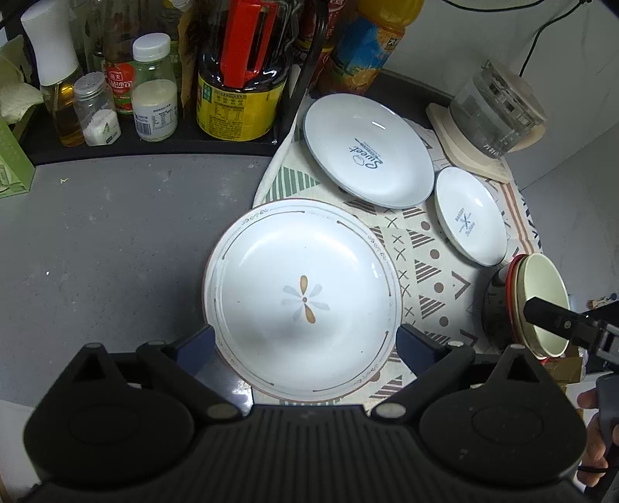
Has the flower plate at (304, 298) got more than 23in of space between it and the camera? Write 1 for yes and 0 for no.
0

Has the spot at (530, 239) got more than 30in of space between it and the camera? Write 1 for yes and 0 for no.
0

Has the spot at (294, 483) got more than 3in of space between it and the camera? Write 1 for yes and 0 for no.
0

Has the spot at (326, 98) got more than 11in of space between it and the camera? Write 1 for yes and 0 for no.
1

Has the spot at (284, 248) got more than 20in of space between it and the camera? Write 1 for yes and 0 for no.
0

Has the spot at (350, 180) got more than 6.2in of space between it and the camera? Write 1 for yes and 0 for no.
1

